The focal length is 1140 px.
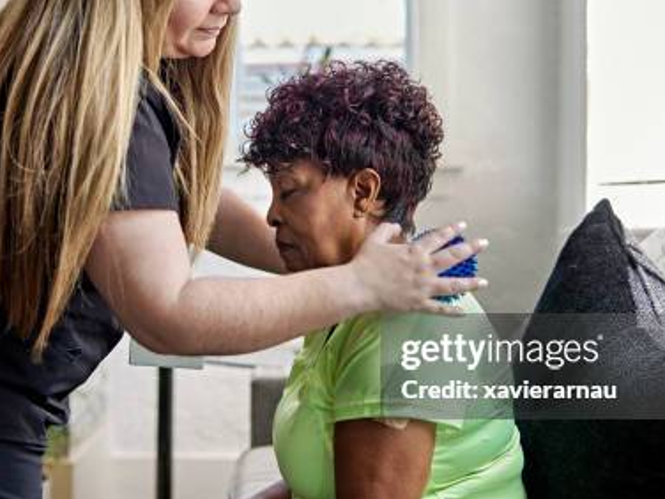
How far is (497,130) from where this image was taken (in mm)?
717

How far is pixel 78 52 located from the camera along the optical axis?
69 centimetres

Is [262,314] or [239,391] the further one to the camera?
[239,391]

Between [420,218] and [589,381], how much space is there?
0.14 meters

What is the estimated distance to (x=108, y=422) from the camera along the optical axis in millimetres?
1706

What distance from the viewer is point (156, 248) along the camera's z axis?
681 mm

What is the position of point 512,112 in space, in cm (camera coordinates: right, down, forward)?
(11, -9, 71)

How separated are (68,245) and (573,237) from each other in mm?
316

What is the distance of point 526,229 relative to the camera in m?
0.73

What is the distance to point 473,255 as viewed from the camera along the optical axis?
670 mm

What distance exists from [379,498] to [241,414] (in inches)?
19.6

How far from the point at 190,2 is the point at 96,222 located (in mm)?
149

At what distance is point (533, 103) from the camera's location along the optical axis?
0.71 meters

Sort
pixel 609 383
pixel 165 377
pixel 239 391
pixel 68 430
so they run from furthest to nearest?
pixel 68 430 > pixel 239 391 > pixel 165 377 > pixel 609 383

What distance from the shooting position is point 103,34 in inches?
27.0

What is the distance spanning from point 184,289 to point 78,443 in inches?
58.9

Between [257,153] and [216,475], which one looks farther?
[216,475]

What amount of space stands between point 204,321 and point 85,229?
0.30 feet

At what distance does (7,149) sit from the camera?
70 centimetres

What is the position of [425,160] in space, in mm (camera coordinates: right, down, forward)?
(58, -55, 709)

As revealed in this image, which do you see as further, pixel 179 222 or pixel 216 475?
pixel 216 475

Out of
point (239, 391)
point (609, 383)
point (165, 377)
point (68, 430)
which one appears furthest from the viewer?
point (68, 430)

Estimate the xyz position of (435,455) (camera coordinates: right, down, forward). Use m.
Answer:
(0.06, 0.13, 0.72)
